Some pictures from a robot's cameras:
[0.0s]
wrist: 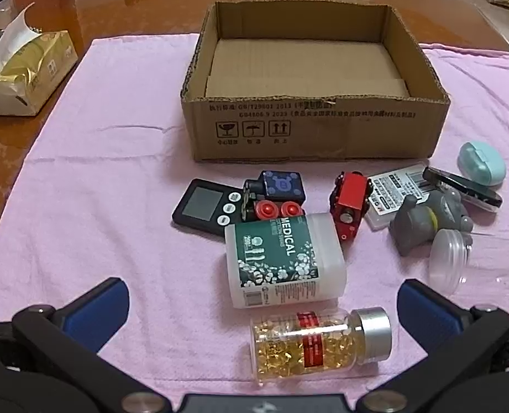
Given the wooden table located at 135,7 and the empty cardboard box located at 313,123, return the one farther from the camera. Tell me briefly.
The wooden table sits farther back.
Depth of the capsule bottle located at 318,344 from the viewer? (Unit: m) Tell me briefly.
The camera is 0.246 m from the capsule bottle located at 318,344.
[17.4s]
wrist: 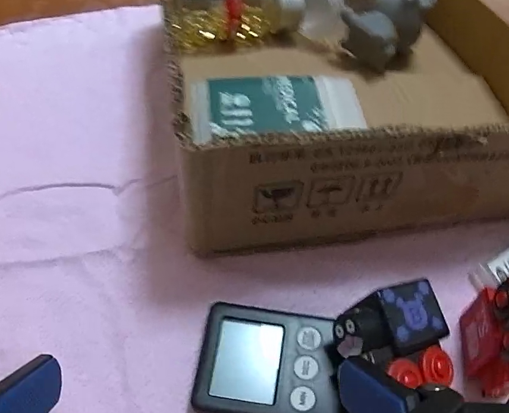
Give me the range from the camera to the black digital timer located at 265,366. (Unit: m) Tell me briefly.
Depth: 0.179 m.
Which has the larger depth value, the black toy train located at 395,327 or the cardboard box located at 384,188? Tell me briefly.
The cardboard box is more distant.
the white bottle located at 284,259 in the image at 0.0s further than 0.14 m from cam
yep
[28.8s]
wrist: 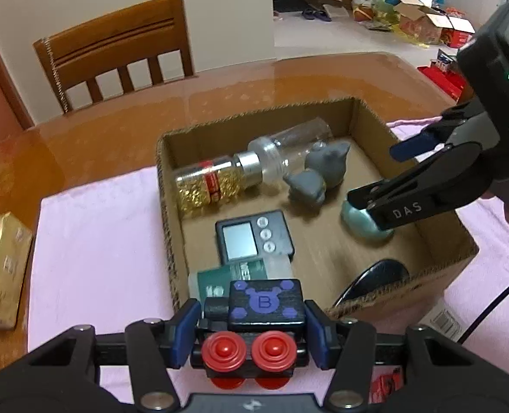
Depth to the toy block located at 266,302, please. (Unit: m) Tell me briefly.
0.136 m or so.
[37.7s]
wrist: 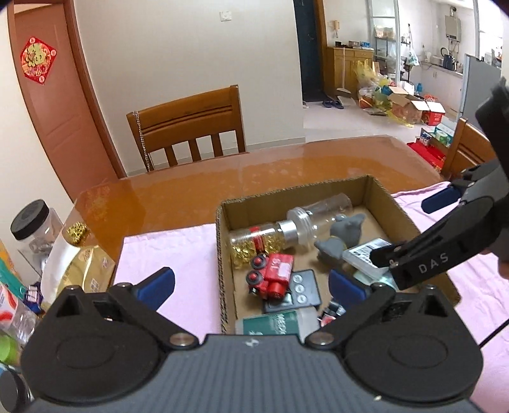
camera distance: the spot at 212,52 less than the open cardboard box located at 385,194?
nope
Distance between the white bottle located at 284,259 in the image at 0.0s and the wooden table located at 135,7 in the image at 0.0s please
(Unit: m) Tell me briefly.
Around 0.601 m.
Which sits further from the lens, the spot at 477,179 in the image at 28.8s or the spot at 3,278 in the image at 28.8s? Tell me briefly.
The spot at 3,278 in the image at 28.8s, it's more distant.
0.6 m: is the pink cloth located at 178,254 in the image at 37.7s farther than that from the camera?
nope
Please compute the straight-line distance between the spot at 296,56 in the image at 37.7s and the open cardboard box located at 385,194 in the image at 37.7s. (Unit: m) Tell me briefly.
approx 1.841 m
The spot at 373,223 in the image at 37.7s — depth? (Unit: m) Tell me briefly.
0.350 m from the camera.
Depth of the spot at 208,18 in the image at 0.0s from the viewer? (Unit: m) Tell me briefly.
The spot at 208,18 in the image at 0.0s sits about 0.469 m away.
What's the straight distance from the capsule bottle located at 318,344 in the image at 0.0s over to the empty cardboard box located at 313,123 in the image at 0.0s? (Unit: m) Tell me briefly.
The distance is about 0.203 m.
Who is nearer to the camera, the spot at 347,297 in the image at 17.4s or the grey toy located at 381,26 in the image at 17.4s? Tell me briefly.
The spot at 347,297 in the image at 17.4s is in front.
